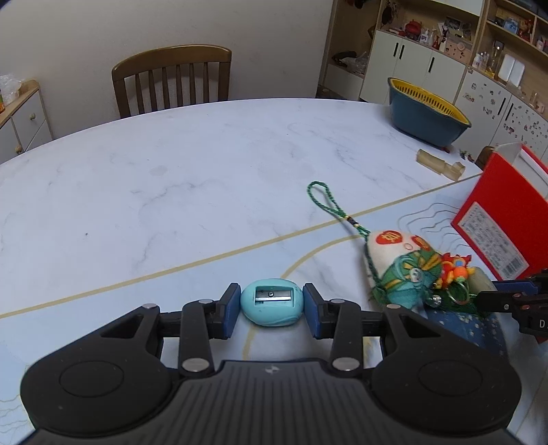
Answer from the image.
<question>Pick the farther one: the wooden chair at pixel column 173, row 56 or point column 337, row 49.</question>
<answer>point column 337, row 49</answer>
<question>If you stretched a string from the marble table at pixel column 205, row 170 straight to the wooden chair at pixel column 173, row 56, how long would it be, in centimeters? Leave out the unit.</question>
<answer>79.3</answer>
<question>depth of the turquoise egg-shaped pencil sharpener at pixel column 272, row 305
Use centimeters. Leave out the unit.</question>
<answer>13.8</answer>
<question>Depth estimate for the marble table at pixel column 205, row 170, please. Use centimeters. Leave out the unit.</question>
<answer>26.5</answer>
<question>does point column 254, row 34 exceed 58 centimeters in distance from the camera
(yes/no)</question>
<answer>Yes.</answer>
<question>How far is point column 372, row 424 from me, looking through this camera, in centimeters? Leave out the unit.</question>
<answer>3.8</answer>
